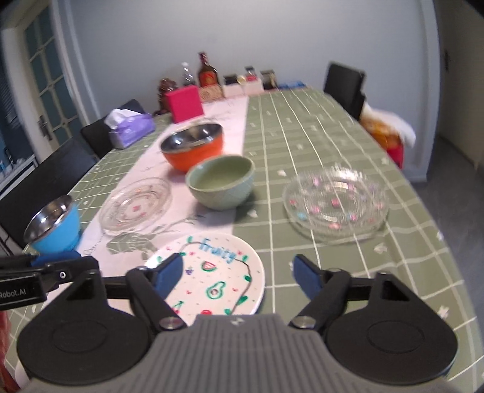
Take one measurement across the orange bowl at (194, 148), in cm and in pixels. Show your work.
Physical size ≈ 12.0 cm
Opposite edges: (166, 160), (222, 130)
Size in the image = sqrt((222 - 166)^2 + (160 - 130)^2) = 64 px
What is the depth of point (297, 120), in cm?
58.1
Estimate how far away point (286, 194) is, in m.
0.34
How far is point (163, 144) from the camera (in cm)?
43.5
